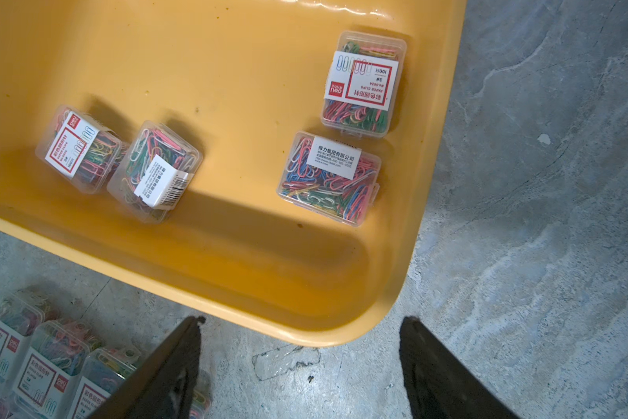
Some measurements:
How far is the yellow storage box at [198, 52] laterally from where the fingertips are in m? Return JSON. Positive means left. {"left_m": 0.094}
How far in the gripper's pointing direction does the yellow storage box at [198, 52] lie beyond the fingertips in m? Return JSON. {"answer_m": 0.209}
